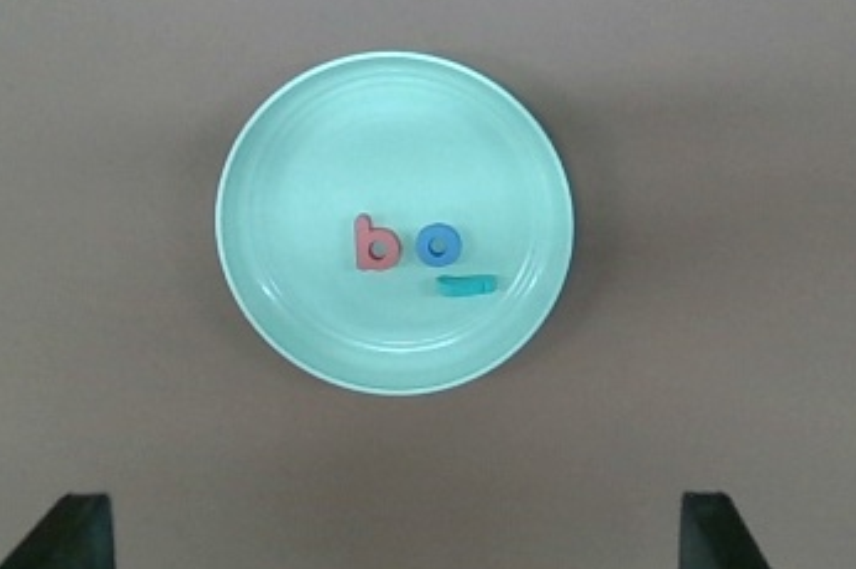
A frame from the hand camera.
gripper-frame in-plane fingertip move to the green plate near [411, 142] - 0.018m to the left, 0.034m up
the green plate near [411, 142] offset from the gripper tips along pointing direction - 0.382m
